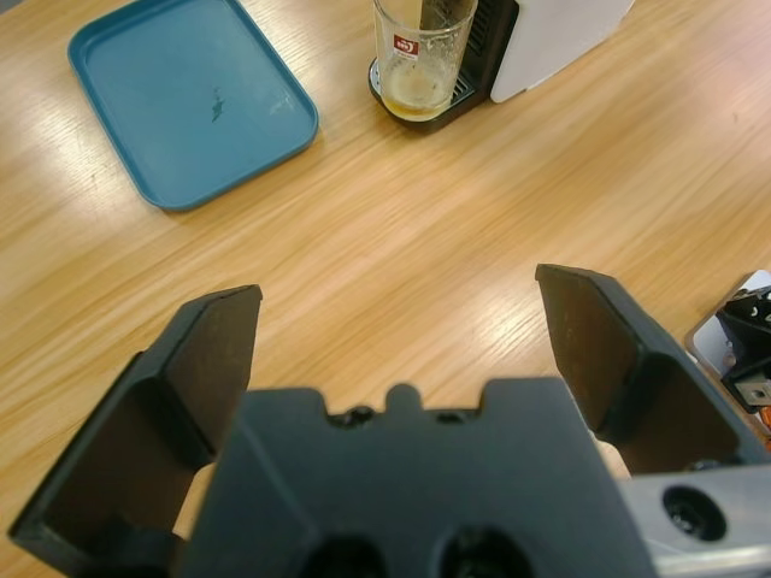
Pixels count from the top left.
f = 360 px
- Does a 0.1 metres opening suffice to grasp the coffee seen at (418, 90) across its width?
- Yes
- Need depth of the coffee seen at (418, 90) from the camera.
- The coffee seen at (418, 90) sits about 28.5 centimetres away.
